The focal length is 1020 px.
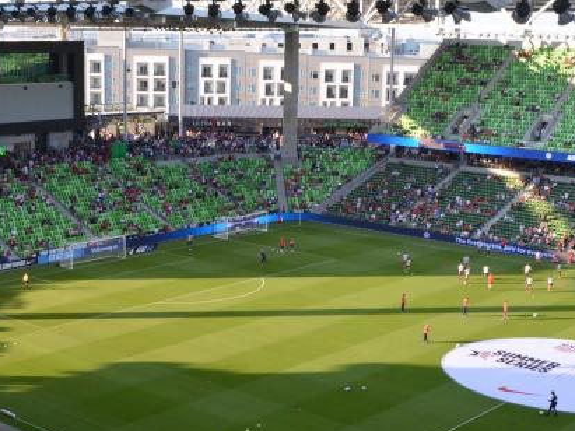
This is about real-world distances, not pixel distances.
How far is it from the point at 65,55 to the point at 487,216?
26.6m

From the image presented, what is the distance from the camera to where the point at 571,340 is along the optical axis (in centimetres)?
3887

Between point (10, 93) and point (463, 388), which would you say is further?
point (10, 93)

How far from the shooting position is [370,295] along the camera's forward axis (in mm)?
44617

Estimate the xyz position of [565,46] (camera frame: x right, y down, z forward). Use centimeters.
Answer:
(1776, -1075, 6757)

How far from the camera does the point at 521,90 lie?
65.3 meters

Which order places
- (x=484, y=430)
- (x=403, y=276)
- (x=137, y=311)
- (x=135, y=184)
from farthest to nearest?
(x=135, y=184)
(x=403, y=276)
(x=137, y=311)
(x=484, y=430)

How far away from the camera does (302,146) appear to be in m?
68.6

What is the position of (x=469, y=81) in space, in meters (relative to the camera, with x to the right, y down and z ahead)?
(11.74, -8.64, 67.89)

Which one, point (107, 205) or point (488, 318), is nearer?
point (488, 318)

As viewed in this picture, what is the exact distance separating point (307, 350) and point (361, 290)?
9709 millimetres

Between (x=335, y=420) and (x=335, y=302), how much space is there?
13.9 metres

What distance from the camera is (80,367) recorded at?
3315 centimetres

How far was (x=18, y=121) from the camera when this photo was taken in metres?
58.8

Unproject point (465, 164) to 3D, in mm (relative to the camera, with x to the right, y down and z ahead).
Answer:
(10805, -3082, 63626)

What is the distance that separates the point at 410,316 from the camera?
1632 inches

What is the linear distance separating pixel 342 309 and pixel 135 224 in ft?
53.3

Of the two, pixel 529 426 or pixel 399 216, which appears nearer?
pixel 529 426

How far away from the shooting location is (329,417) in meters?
29.8

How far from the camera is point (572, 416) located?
30.9 metres

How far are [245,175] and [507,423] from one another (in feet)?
117

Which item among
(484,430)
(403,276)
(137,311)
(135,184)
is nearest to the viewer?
(484,430)

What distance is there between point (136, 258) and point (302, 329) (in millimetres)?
13872
